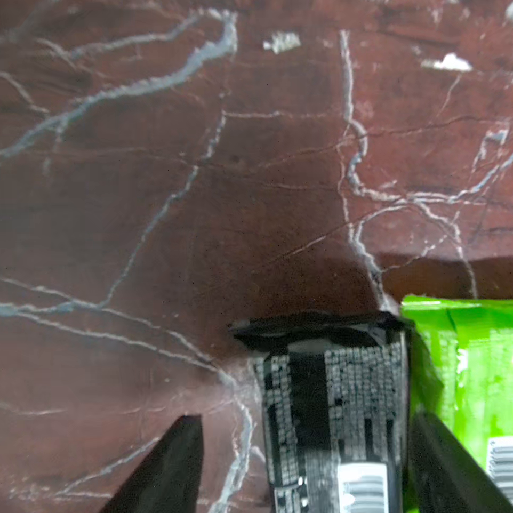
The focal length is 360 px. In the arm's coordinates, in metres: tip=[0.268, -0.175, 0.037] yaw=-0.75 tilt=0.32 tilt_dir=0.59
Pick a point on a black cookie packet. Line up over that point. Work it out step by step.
Black cookie packet: at (333, 375)
Spot straight below the gripper: (303, 405)
Gap right in the picture ≈ 0.009 m
Gap up in the picture ≈ 0.008 m
Picture right, in the arm's axes = (cos(yaw), sin(yaw)) = (cos(-0.75), sin(-0.75)) = (0.732, -0.682)
Picture up, in the arm's axes = (-sin(yaw), cos(yaw)) = (0.682, 0.732)
Move = gap right × picture right + gap up × picture up = 0.009 × (0.732, -0.682) + 0.008 × (0.682, 0.732) = (0.012, 0.000) m
New position = tip + move = (0.268, -0.175) + (0.012, 0.000) = (0.280, -0.175) m
Distance to move = √(0.012² + 0.000²) = 0.012 m
Lined up already (within 0.02 m)? 0.012 < 0.02, so yes
